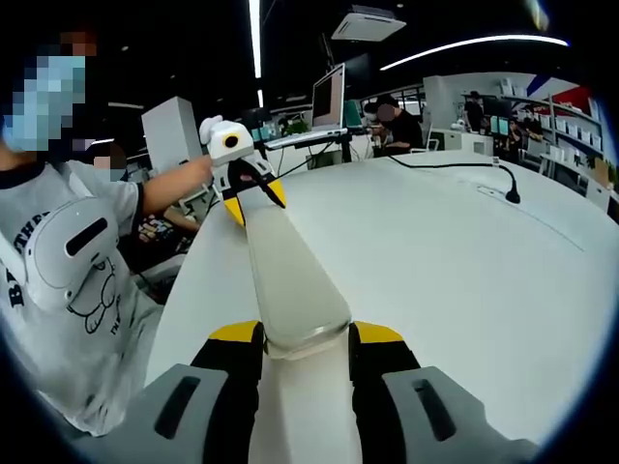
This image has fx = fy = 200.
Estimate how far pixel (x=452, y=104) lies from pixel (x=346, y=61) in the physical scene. Approximately 365.2 cm.
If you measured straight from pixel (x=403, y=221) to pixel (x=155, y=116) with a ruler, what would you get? Approximately 497.1 cm.
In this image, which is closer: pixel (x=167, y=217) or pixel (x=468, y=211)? Pixel (x=468, y=211).
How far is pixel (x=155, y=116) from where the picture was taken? Approximately 295.9 cm.
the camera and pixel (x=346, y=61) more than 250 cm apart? No.
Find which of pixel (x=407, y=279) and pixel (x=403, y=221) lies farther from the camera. Pixel (x=403, y=221).
